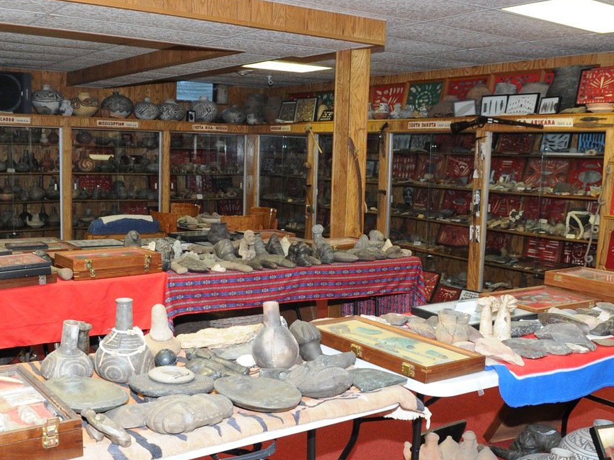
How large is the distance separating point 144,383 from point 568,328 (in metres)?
1.97

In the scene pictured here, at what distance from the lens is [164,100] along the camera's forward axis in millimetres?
9062

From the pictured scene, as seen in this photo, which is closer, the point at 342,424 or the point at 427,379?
the point at 427,379

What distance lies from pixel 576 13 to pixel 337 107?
1.87 meters

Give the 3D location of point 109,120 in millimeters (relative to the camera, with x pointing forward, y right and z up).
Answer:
(8140, -2349, 1301)

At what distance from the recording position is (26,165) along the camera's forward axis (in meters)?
7.86

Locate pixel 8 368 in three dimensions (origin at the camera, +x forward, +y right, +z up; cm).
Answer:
(218, -97, -45)

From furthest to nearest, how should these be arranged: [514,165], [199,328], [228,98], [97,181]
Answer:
[228,98], [97,181], [514,165], [199,328]

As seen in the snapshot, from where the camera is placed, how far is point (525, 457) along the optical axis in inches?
128

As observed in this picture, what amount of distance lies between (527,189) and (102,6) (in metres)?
4.43

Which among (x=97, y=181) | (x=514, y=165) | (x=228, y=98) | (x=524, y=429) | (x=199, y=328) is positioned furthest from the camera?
(x=228, y=98)

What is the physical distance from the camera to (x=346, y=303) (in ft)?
18.6

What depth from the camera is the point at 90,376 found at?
223cm

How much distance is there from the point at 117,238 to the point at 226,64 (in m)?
2.04

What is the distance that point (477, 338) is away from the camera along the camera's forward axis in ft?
9.56

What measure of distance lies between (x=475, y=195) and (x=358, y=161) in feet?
5.80

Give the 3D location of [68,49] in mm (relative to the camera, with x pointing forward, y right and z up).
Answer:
(6382, -2226, 1689)

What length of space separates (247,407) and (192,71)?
595 centimetres

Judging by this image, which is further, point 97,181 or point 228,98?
point 228,98

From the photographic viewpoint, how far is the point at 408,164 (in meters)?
8.03

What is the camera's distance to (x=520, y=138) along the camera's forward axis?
273 inches

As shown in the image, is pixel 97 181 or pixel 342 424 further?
pixel 97 181

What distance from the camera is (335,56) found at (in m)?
5.98
